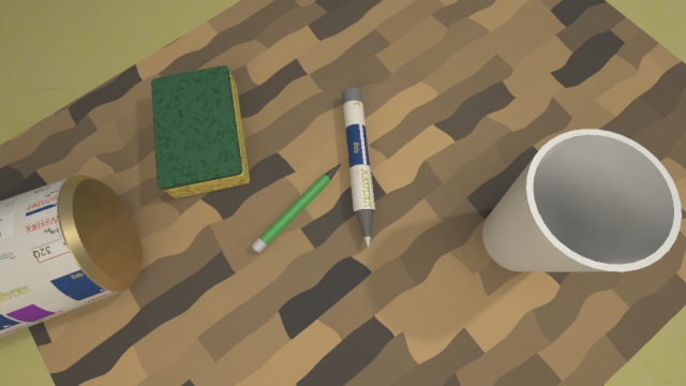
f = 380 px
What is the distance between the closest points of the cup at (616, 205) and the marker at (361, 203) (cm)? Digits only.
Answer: 7.3
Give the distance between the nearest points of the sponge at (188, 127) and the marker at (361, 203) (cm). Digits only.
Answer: 7.2
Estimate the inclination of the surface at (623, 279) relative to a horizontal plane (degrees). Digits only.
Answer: 0
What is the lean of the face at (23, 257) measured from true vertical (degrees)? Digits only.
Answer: 69
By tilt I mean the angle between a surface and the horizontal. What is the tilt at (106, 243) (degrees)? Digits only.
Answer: 90
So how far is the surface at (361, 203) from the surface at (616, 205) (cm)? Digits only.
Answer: 14.2
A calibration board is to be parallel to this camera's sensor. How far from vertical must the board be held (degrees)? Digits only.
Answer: 72
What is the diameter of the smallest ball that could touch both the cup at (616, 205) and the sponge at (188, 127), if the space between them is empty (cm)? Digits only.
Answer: 16.4
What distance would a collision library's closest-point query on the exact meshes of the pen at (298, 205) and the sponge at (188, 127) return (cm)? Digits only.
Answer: 3.6
